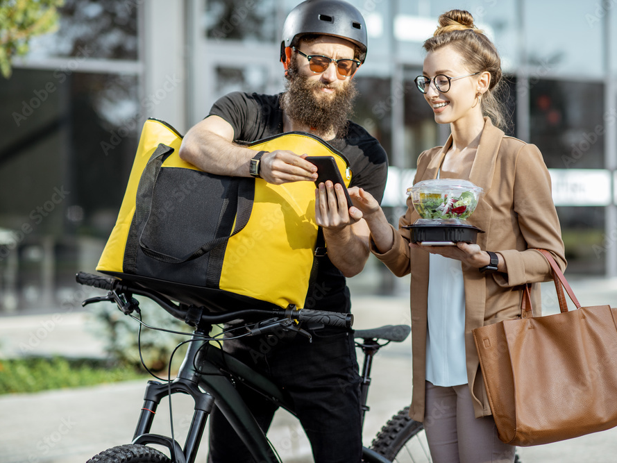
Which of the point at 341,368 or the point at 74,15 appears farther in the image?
the point at 74,15

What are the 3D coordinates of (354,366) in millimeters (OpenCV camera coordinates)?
(167, 492, 2401)

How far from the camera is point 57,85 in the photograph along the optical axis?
356 inches

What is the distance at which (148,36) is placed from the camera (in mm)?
9170

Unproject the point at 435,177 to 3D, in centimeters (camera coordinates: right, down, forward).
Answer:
(43, -19, 224)

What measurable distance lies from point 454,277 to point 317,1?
3.47 ft

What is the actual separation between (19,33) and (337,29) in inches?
158

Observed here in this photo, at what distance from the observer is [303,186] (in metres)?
2.00

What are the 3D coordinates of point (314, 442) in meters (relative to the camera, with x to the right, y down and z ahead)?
(0.02, 0.74, 2.32)

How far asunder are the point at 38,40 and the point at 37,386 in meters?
5.11

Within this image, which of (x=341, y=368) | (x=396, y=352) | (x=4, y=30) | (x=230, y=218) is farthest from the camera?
(x=396, y=352)

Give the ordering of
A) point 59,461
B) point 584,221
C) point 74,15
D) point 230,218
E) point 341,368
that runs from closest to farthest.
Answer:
point 230,218 < point 341,368 < point 59,461 < point 74,15 < point 584,221

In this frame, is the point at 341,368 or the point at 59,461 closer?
the point at 341,368

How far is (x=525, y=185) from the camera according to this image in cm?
199

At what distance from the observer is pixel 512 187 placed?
2.02 meters

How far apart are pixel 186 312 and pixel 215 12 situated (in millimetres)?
8245

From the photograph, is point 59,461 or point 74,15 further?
point 74,15

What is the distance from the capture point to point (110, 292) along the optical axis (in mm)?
2185

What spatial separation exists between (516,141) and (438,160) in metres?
0.31

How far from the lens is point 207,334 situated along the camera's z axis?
2.15 m

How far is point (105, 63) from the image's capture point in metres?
9.15

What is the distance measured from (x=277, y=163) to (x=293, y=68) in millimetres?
661

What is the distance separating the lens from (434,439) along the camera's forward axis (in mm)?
2175
